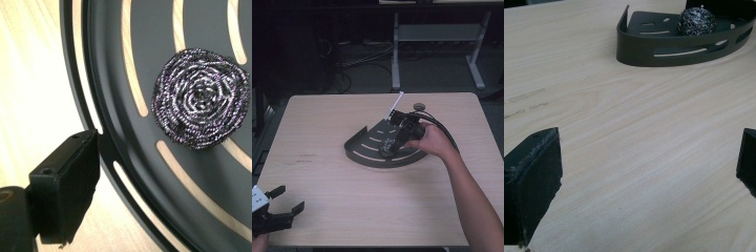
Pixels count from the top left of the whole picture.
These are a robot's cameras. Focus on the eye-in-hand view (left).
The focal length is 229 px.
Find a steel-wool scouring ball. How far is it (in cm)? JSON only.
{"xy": [202, 98], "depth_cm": 12.9}
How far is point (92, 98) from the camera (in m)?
0.177
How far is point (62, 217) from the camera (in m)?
0.067
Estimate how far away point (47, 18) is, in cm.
18.6
